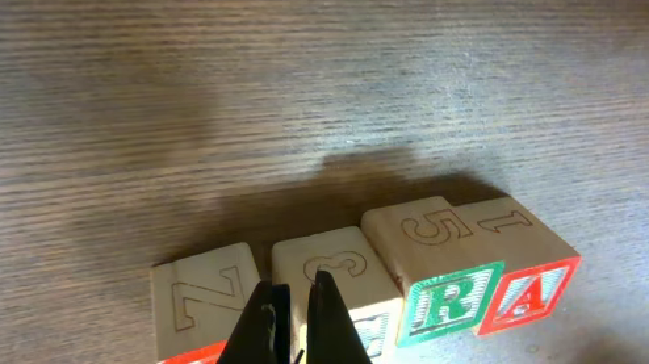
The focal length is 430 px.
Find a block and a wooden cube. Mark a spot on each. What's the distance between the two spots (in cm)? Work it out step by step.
Block: at (201, 284), depth ≈ 11.8 cm
Wooden cube: at (444, 268), depth ≈ 11.7 cm
Offset across the image ≈ 6.7 cm
Depth offset = 11.8 − 11.7 = 0.1 cm
Total distance = √(offset across the image² + depth offset²) = √(6.7² + 0.1²) = 6.7 cm
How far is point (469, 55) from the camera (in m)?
0.117
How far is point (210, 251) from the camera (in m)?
0.126
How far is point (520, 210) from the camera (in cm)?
14.7
